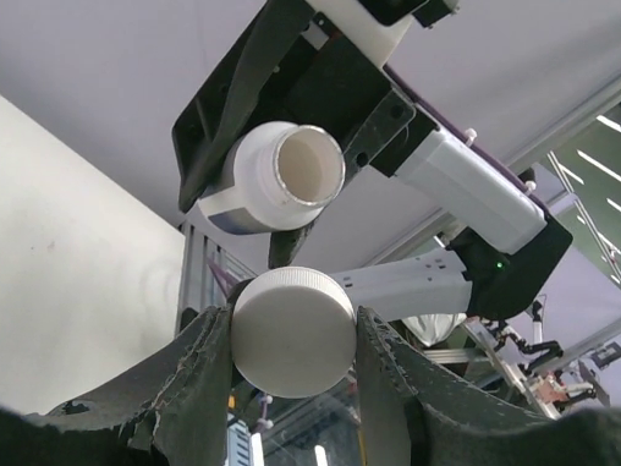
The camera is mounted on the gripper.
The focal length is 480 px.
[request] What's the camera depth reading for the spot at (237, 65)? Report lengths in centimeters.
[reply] Approximately 24.1 centimetres.
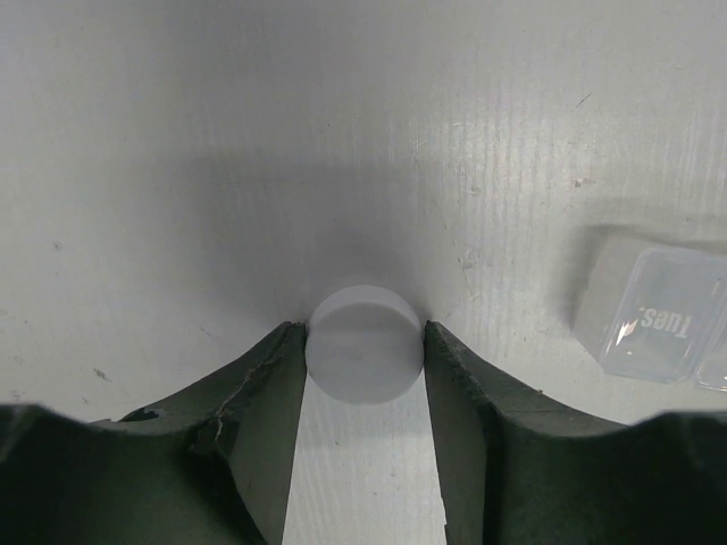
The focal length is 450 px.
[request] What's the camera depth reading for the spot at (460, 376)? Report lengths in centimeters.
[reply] Approximately 9.5 centimetres.
